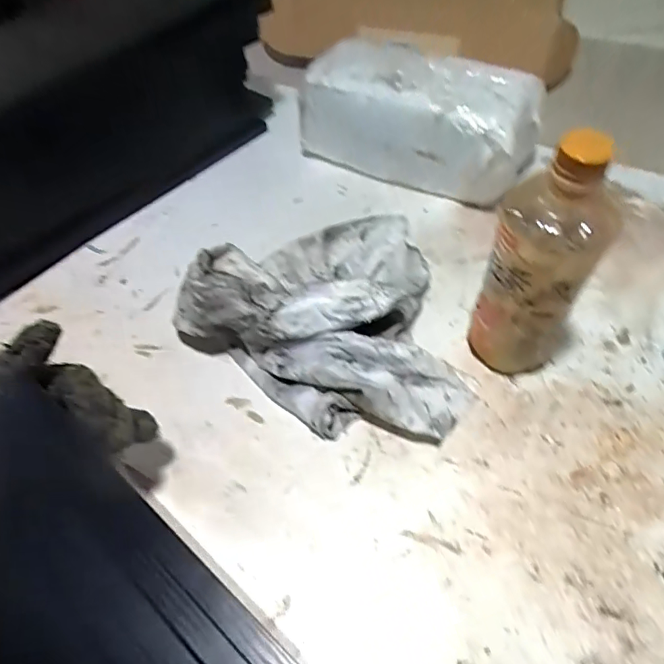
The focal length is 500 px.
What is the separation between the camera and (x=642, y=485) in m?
0.366

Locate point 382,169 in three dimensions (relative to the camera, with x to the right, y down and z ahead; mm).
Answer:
(55, -177, 543)

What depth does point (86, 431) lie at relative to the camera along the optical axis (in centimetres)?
28.1

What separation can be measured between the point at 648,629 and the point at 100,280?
20.99 inches

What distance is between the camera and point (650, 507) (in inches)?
14.02

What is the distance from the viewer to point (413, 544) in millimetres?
345

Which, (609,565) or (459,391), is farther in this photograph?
(459,391)

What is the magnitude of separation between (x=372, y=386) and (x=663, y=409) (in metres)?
0.236

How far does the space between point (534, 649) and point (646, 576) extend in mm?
92

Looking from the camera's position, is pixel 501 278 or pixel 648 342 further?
pixel 648 342

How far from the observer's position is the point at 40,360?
0.289 meters

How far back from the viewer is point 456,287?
48.0 cm

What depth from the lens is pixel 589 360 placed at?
1.407 ft

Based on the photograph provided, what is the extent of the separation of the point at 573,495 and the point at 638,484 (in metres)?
0.050

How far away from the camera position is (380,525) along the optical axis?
1.159ft

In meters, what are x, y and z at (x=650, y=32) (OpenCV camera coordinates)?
(0.463, -0.436, 0.729)

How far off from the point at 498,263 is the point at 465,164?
7.53 inches

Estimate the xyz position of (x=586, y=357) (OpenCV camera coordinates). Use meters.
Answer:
(0.218, 0.022, 0.430)

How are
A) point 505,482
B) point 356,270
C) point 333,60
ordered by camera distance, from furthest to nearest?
point 333,60
point 356,270
point 505,482

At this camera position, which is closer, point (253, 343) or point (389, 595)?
point (389, 595)

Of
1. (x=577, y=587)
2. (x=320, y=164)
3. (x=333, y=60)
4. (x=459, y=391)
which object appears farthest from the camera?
(x=320, y=164)

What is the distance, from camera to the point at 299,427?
1.309ft

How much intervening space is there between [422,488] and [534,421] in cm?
10.8
